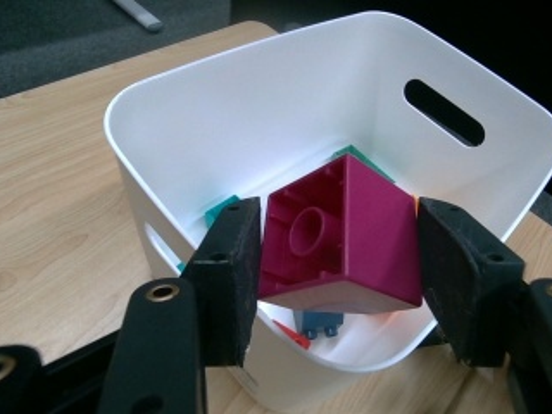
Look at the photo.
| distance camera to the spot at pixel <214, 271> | 0.071 meters |
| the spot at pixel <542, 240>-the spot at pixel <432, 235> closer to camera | The spot at pixel <432, 235> |
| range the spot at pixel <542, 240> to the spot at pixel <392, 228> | 0.391 meters |
